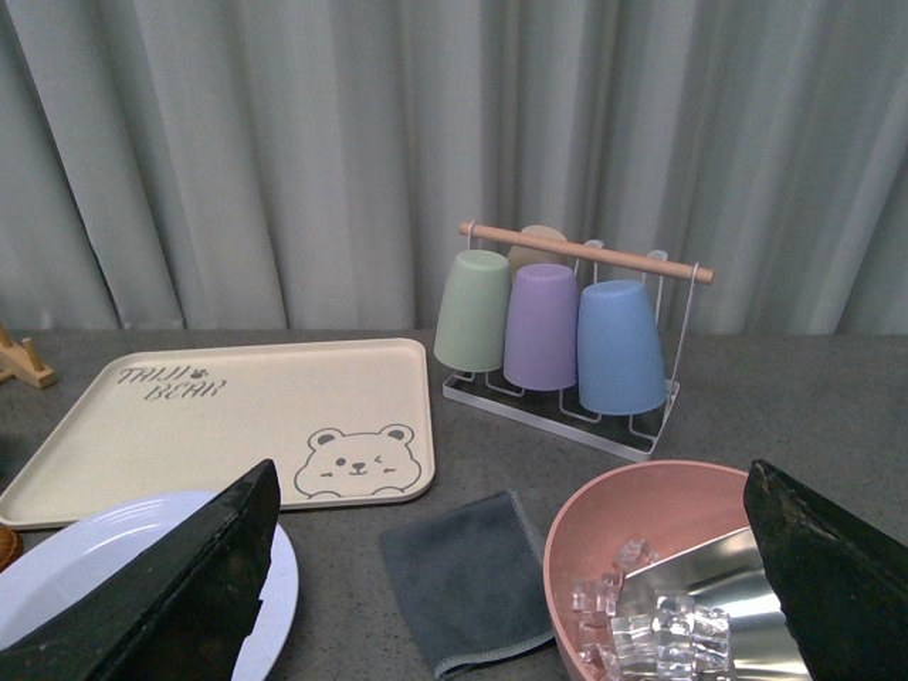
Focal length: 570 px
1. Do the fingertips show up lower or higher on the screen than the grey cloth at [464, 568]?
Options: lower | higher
higher
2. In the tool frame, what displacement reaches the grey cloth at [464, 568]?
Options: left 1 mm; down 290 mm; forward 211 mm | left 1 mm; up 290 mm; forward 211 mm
left 1 mm; down 290 mm; forward 211 mm
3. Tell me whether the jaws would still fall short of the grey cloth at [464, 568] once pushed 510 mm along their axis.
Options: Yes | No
No
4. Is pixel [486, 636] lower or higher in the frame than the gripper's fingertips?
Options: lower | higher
lower
